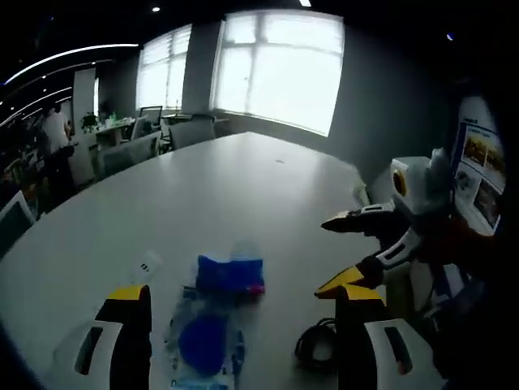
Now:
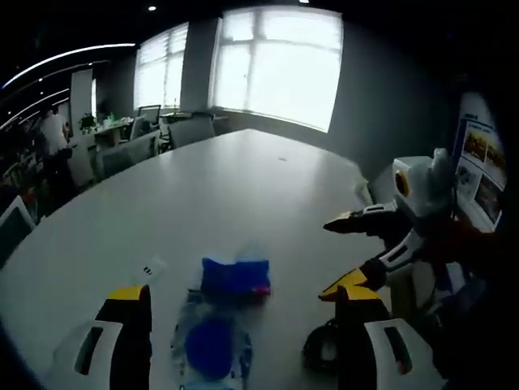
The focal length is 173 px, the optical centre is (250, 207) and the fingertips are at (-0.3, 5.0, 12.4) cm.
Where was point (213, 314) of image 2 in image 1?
[208, 310]
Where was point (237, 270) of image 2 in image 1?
[232, 268]
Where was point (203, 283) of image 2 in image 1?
[198, 280]
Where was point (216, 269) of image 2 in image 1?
[212, 267]
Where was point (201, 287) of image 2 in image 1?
[196, 284]
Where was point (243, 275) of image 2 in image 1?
[238, 273]
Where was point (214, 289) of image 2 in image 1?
[209, 287]
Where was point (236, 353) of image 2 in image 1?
[229, 350]
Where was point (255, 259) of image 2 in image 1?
[250, 258]
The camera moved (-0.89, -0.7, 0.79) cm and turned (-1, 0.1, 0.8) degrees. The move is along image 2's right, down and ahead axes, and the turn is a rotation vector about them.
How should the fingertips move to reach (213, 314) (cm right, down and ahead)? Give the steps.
Match in image 1: (208, 310)
Lens distortion: too large to triangulate
Estimated depth ≈ 27.1 cm
Right of the camera ≈ -6.8 cm
Down from the camera ≈ 19.8 cm
From the fingertips = (right, down, depth) − fingertips = (-6.8, 19.8, 27.1) − (-0.3, 5.0, 12.4) = (-6.5, 14.8, 14.7) cm
Would closing now pinch that exact spot? no
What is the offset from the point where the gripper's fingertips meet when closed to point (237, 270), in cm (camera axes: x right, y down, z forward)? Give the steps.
Match in image 1: (232, 268)
Lens distortion: small
Without the rotation = (232, 268) rotated by (1, -0.1, -0.8) degrees = (233, 265)
Shift in y = 265 − 270 = -5 px, too small to triangulate
Estimated depth ≈ 31.0 cm
Right of the camera ≈ -2.5 cm
Down from the camera ≈ 11.8 cm
From the fingertips = (right, down, depth) − fingertips = (-2.5, 11.8, 31.0) − (-0.3, 5.0, 12.4) = (-2.2, 6.8, 18.6) cm
Would closing now pinch that exact spot? no
